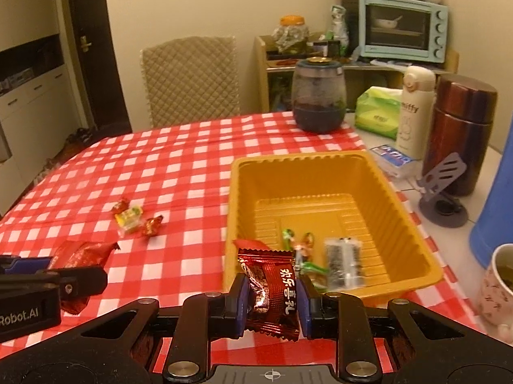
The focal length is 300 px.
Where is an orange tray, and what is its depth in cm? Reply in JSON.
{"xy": [330, 194], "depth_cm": 48.3}
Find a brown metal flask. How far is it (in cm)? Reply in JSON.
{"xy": [465, 101], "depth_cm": 38.3}
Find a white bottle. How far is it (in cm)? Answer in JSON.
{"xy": [418, 96], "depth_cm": 49.0}
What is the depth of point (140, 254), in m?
0.40
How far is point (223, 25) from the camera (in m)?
1.28
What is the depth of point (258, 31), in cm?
131.2
